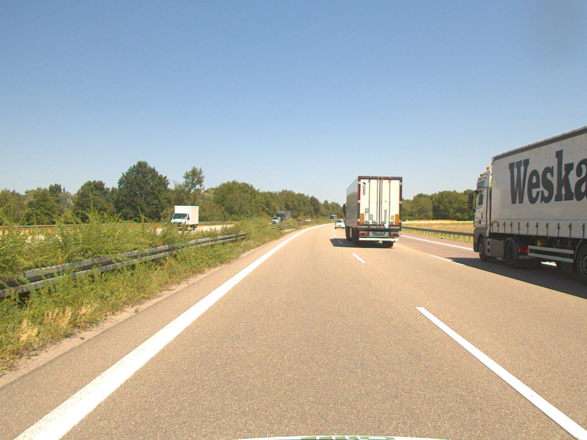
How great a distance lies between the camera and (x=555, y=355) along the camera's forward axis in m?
6.81

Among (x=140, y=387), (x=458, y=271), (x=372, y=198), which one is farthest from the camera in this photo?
(x=372, y=198)

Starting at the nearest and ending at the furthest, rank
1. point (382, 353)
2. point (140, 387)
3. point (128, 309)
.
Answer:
point (140, 387) → point (382, 353) → point (128, 309)

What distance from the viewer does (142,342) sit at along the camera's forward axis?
7377 millimetres

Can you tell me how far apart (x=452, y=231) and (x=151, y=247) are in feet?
151

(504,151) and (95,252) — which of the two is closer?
(95,252)

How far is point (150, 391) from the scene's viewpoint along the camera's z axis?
5281 millimetres

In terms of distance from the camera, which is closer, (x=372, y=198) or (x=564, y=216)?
(x=564, y=216)

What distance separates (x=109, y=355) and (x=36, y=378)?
1.06 m

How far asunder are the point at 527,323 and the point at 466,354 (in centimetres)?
264

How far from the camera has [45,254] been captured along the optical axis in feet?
32.5

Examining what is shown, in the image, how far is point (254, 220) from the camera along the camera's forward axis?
146 ft

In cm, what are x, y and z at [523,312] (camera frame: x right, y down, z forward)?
(393, 151, 999)

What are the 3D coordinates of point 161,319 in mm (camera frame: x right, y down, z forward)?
(-2004, 1438, 9075)

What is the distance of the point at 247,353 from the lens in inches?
269

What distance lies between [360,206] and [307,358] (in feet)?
88.6

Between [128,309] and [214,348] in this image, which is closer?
[214,348]

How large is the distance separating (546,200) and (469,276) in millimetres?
3745

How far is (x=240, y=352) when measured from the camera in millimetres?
6882

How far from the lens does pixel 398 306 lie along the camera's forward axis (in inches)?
419

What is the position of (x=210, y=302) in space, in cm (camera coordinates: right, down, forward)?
(-152, 144, 1091)

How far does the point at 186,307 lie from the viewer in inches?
407

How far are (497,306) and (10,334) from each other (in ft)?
26.6
